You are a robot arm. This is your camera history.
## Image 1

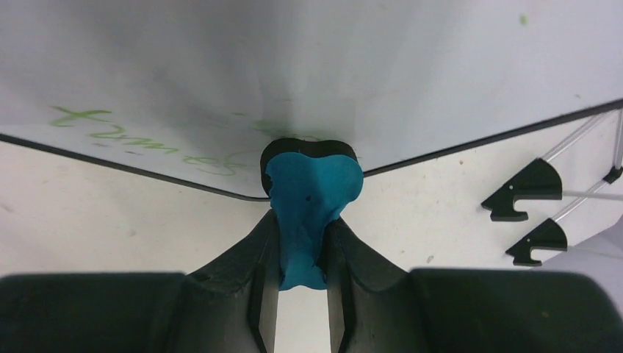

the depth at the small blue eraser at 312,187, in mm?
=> 116 millimetres
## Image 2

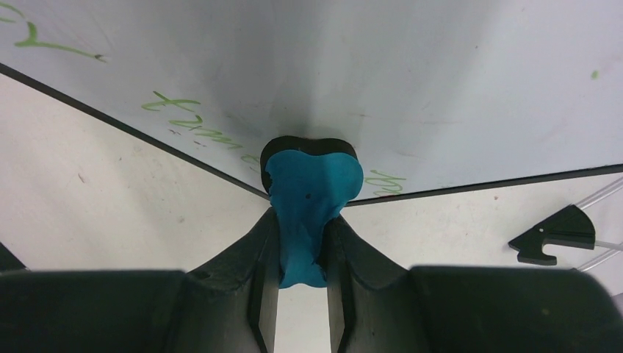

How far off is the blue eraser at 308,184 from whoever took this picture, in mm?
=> 115 millimetres
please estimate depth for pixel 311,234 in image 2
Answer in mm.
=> 126 millimetres
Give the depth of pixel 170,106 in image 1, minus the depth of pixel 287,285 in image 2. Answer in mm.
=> -44 millimetres
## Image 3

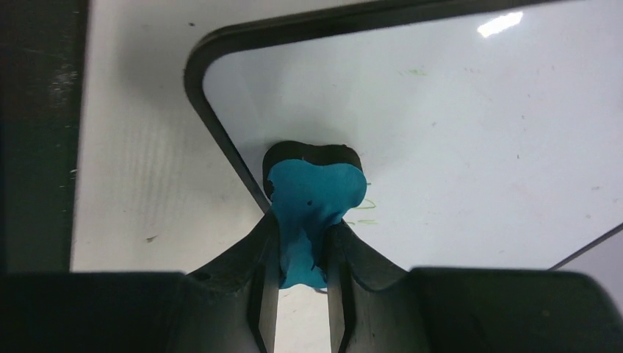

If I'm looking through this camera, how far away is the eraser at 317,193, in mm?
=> 117 millimetres
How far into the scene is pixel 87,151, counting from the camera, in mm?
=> 143 millimetres
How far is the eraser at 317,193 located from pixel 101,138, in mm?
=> 104 millimetres
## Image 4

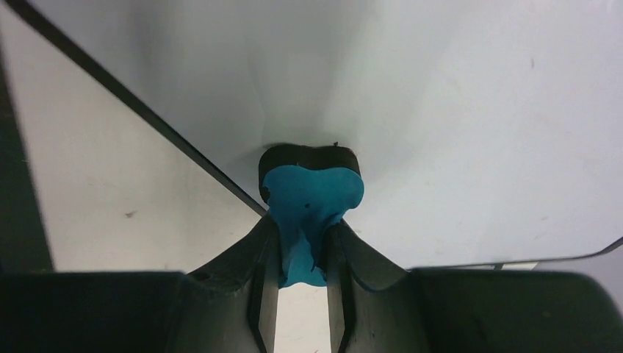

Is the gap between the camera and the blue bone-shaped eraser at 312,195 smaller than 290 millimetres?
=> yep
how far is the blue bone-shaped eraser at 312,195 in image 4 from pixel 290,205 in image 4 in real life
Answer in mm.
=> 9 millimetres
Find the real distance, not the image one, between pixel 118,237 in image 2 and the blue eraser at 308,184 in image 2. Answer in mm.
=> 144 millimetres
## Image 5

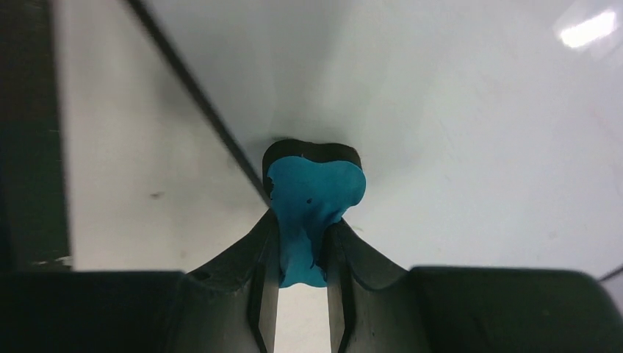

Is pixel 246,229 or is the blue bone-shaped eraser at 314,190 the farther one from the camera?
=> pixel 246,229
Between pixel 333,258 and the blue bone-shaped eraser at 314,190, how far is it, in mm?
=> 25 millimetres
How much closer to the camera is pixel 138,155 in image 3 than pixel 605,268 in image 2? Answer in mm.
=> 269 millimetres
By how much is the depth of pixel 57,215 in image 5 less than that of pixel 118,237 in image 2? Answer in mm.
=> 37 millimetres
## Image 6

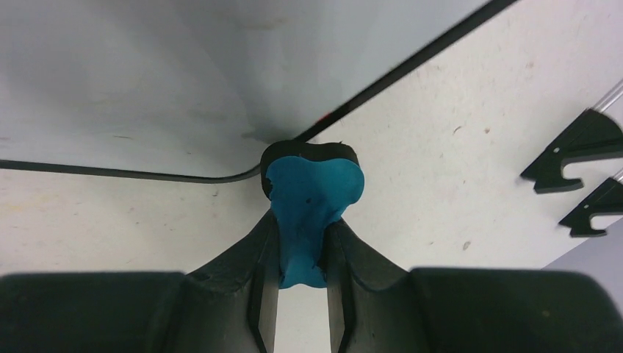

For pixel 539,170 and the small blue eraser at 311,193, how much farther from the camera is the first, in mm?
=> 139 millimetres
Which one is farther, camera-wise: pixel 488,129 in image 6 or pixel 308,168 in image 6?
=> pixel 488,129 in image 6
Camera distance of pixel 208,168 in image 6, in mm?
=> 153 millimetres
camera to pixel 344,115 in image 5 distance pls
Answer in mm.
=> 188 millimetres
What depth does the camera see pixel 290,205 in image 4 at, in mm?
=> 117 millimetres
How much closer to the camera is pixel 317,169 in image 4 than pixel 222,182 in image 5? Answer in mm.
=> 69 millimetres
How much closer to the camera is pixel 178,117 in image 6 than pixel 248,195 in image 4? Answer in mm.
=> 66 millimetres
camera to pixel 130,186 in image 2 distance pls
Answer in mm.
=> 176 millimetres
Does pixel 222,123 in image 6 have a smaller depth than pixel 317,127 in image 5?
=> yep
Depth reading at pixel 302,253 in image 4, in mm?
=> 127 millimetres
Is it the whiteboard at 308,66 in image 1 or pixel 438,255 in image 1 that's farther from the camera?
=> pixel 438,255 in image 1
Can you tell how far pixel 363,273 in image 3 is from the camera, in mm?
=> 75 millimetres
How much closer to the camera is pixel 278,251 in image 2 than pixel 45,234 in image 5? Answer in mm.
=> 35 millimetres
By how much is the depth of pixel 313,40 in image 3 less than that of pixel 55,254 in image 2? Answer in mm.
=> 98 millimetres
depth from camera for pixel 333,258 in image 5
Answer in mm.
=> 103 millimetres
